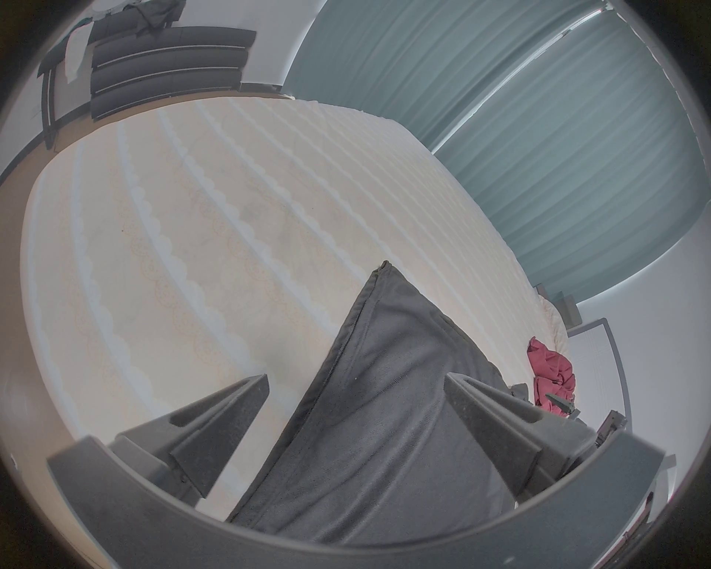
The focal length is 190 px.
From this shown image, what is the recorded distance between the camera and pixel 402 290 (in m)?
0.239

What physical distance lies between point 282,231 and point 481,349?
1.267 ft

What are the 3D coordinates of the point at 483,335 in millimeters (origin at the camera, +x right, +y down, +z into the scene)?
(261, 105, 339)

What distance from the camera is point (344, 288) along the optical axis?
0.700 feet

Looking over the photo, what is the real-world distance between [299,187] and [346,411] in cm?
27.4

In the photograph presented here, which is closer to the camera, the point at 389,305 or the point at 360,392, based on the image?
the point at 360,392

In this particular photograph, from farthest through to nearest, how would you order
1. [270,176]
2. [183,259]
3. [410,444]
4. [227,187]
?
[270,176] > [227,187] > [410,444] > [183,259]

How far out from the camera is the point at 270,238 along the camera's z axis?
0.191m

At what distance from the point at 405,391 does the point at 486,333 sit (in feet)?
0.896

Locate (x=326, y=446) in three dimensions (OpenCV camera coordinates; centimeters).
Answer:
(-2.4, 13.3, 12.7)

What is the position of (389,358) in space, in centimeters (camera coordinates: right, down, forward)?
(3.6, 7.9, 19.6)

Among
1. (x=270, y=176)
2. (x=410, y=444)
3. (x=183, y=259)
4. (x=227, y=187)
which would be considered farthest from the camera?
(x=270, y=176)

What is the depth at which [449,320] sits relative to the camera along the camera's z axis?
27.6cm

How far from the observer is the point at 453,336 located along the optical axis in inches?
10.58

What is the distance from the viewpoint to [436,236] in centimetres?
40.5

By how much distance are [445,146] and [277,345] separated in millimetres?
1562

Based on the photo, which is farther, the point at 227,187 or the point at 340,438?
the point at 227,187

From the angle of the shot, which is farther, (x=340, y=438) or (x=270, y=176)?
(x=270, y=176)

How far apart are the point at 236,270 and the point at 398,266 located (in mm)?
212

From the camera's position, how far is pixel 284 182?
0.779ft

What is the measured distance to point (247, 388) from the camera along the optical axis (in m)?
0.075

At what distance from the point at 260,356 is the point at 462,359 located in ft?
0.902

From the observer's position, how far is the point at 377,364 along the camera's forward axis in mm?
186
